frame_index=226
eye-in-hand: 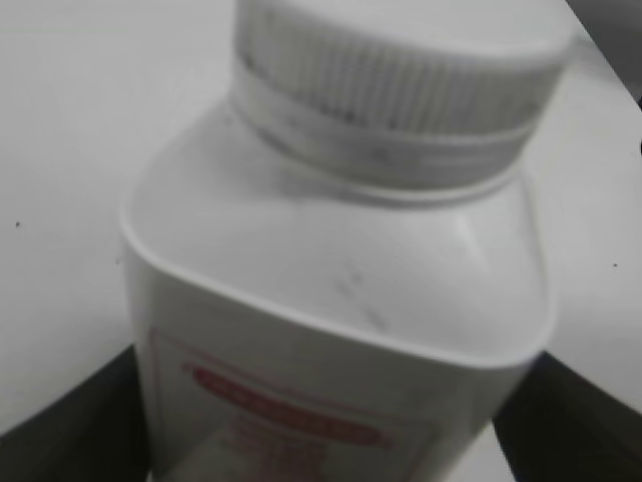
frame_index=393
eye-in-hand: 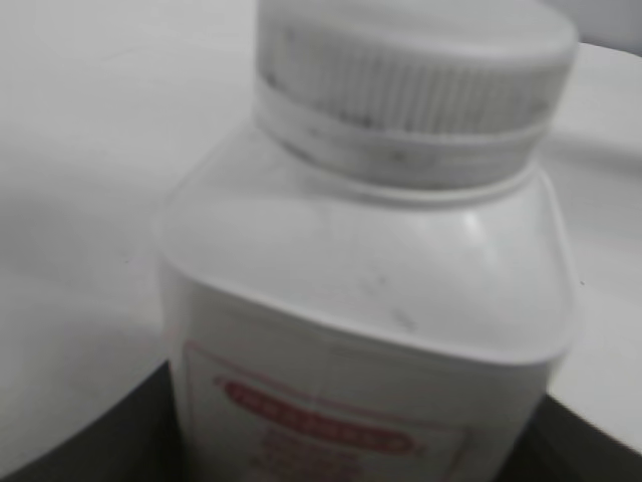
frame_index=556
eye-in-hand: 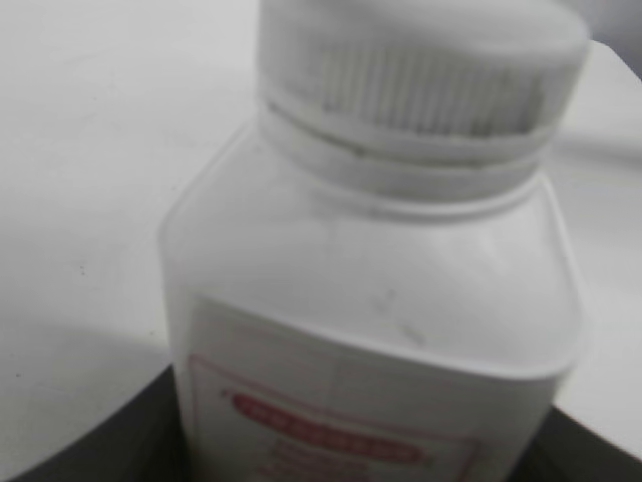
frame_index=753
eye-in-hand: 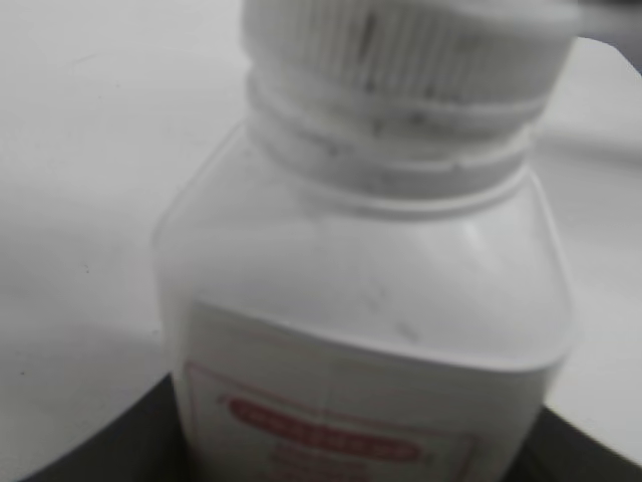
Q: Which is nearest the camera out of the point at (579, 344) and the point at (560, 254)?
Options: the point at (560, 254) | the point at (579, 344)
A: the point at (579, 344)
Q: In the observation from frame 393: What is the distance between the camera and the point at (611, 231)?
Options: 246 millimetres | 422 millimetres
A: 246 millimetres
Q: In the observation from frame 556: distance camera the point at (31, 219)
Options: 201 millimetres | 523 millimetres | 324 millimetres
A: 201 millimetres
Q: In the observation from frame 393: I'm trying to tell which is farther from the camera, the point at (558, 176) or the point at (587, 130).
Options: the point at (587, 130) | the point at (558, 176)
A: the point at (587, 130)
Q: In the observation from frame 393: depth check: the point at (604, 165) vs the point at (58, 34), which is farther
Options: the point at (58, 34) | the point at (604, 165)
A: the point at (58, 34)
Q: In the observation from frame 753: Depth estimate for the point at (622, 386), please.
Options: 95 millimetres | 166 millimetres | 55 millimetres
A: 166 millimetres
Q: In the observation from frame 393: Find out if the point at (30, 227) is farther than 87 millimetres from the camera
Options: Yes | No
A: Yes
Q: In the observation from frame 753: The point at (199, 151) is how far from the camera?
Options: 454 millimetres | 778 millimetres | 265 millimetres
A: 265 millimetres
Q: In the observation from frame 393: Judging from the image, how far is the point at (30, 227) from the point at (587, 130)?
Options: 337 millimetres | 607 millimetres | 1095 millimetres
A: 337 millimetres
